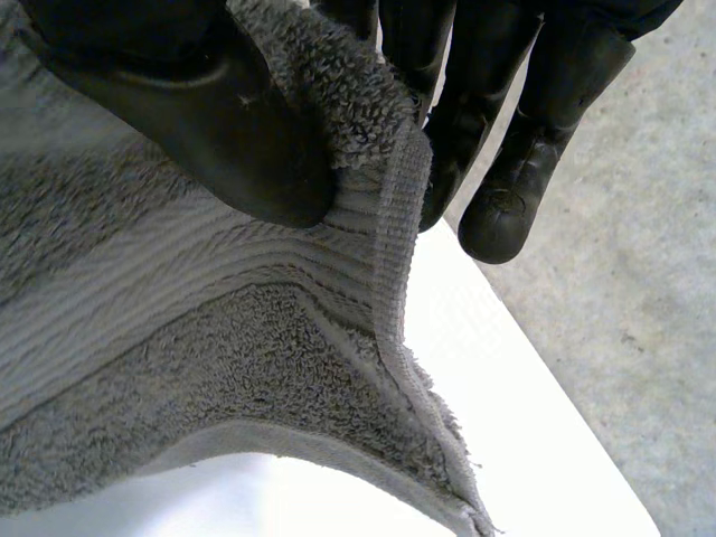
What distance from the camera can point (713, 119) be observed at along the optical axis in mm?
478

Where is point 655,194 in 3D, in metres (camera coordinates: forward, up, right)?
(0.514, 0.083, 0.355)

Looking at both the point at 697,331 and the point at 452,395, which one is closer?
the point at 452,395

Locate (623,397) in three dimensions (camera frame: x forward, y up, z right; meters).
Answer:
(0.560, -0.171, 0.346)

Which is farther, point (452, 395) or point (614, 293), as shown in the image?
point (614, 293)

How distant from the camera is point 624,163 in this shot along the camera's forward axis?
526 millimetres

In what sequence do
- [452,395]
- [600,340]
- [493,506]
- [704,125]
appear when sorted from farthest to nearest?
[600,340]
[704,125]
[452,395]
[493,506]

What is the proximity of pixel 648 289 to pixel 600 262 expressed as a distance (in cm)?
6.1

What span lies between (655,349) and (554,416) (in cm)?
15.4

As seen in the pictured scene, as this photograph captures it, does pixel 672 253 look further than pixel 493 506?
Yes

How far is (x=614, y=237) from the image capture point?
1.780 ft

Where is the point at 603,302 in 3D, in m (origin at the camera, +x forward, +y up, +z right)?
(0.559, -0.048, 0.318)

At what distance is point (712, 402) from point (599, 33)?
595 millimetres

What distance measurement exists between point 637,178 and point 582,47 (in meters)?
0.516

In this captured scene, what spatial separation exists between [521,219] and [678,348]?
55.4 cm

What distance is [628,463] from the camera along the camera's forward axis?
567 millimetres

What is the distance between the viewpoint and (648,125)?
1.671 ft

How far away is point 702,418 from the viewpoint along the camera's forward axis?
20.43 inches

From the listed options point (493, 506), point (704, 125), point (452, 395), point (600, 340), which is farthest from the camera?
point (600, 340)

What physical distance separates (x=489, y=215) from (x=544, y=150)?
2.4 centimetres

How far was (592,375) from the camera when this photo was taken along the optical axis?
0.576 m

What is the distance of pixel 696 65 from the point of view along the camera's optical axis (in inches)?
18.87

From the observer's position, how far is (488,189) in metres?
0.109
